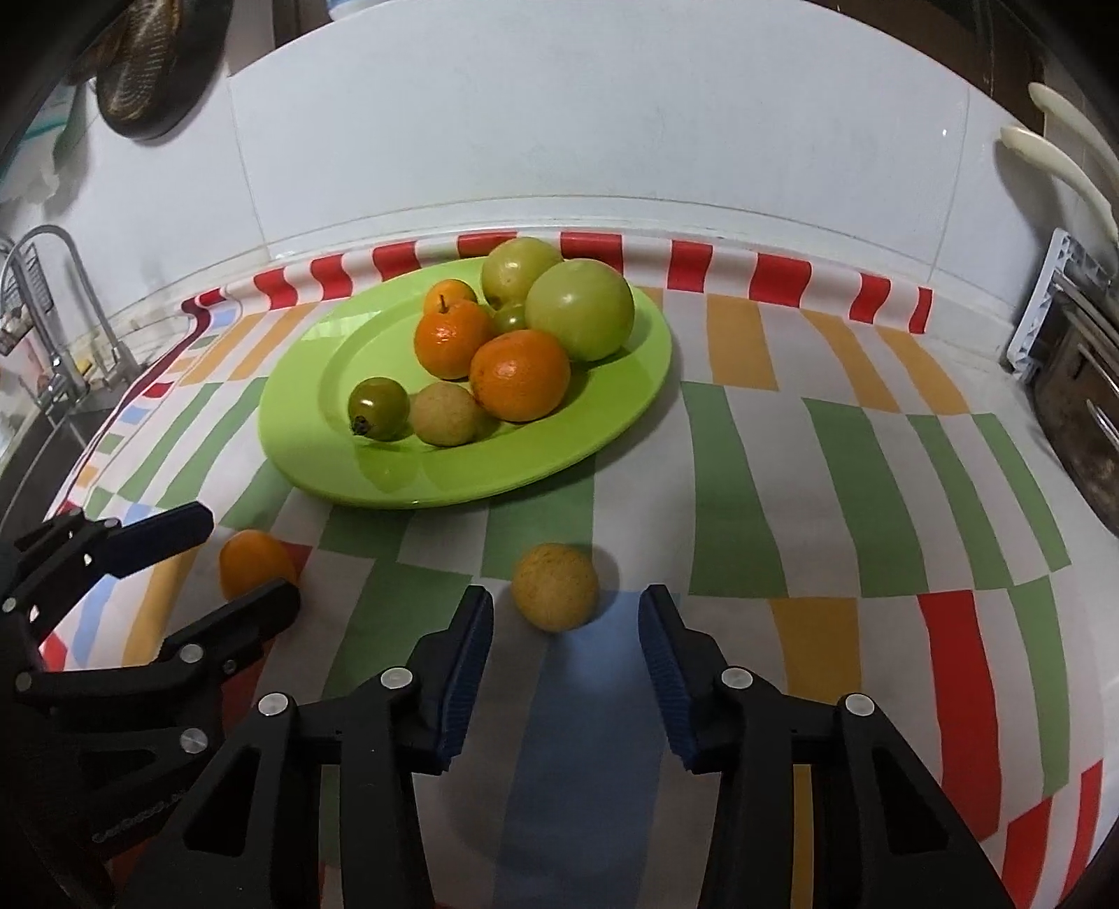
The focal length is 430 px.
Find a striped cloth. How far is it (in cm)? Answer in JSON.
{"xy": [825, 503], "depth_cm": 15.4}
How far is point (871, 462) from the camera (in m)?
0.168
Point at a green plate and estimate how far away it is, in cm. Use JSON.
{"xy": [363, 339], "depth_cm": 23.4}
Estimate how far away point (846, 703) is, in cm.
6.2
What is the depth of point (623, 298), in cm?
17.3
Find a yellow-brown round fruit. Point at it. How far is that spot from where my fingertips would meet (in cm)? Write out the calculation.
Where the fingertips would meet: pixel (569, 599), depth: about 12.9 cm
Yellow-brown round fruit: pixel (553, 575), depth: about 11.8 cm
Forward = object depth - fingertip depth = 11.8 - 12.9 = -1.1 cm
Right of the fingertips: about -0.5 cm
Down from the fingertips: about -1.0 cm
Distance = sqrt(forward^2 + right^2 + down^2) = sqrt((-1.1)^2 + (-0.5)^2 + (-1.0)^2) = 1.6 cm
